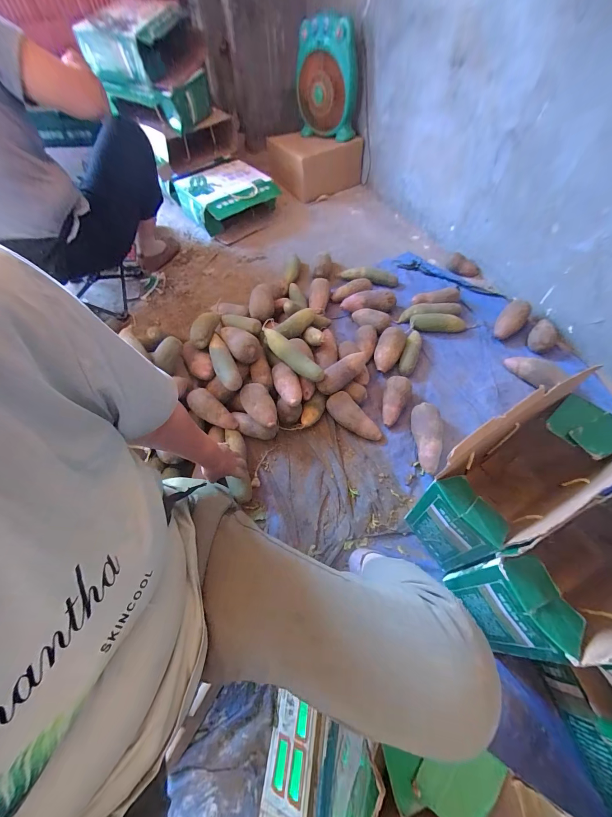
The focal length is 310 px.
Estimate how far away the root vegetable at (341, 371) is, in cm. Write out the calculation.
Edge pixels: (318, 390), (365, 358)
Real span ≈ 16.4 cm
Span in the image = √((365 − 318)² + (390 − 358)²) = 57 px
Depth = focal length × real span / span in the image = 310 × 16.4 / 57 = 89.2 cm
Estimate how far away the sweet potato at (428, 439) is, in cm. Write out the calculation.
Edge pixels: (420, 403), (435, 474)
Real span ≈ 19.7 cm
Span in the image = √((435 − 420)² + (474 − 403)²) = 73 px
Depth = focal length × real span / span in the image = 310 × 19.7 / 73 = 83.7 cm
